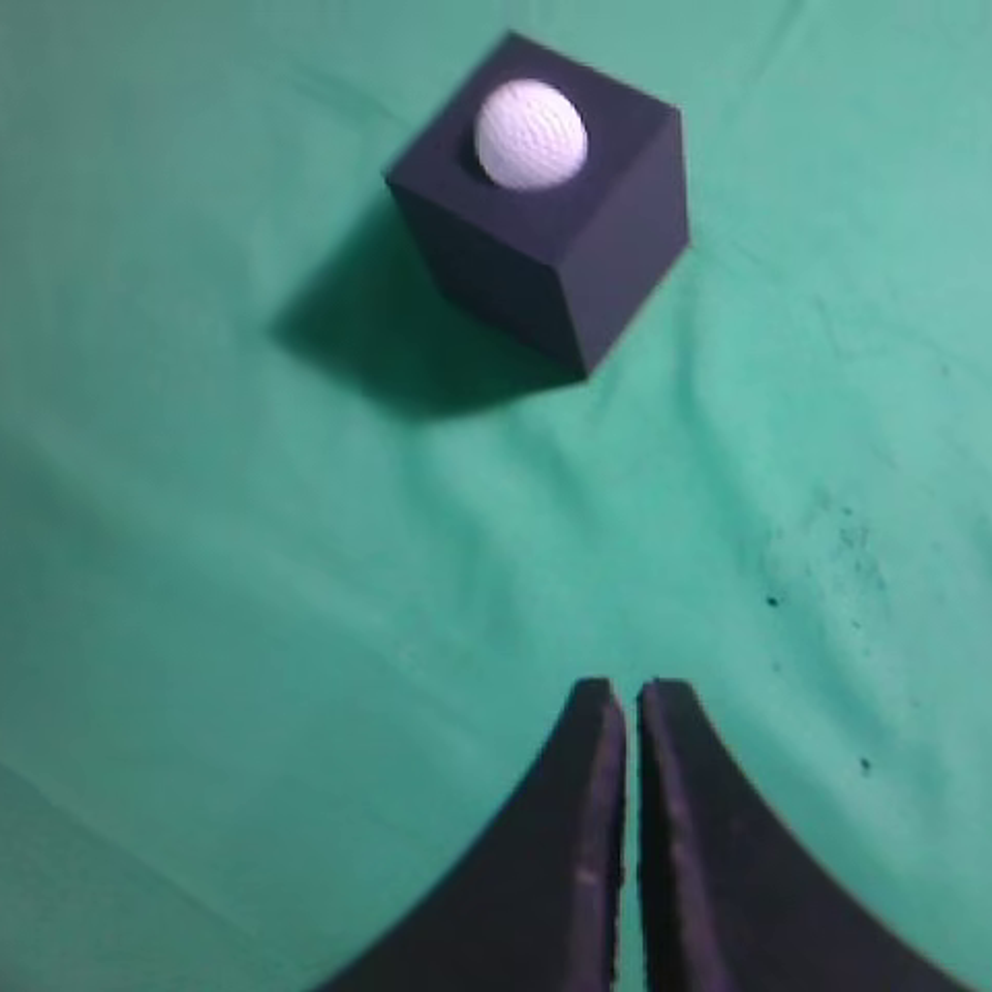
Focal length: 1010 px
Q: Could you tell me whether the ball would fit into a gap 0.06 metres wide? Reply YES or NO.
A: YES
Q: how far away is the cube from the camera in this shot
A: About 0.360 metres from the camera.
